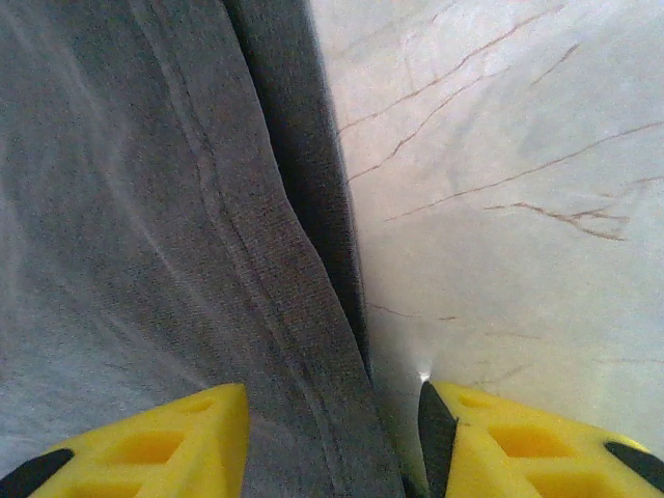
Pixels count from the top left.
Determine whether the point at <483, 113> is positioned at a distance of less than 5.5 in from the camera. yes
Determine whether the point at <135, 362> is positioned at a distance of less than 10 in from the camera. yes
Determine whether the point at <502, 359> is positioned at a distance of less than 5 in from the camera. yes
Determine whether the point at <378, 75> is positioned at a distance of less than 4 in from the camera. yes
Determine whether the point at <232, 20> is positioned at a distance of less than 7 in from the camera. yes
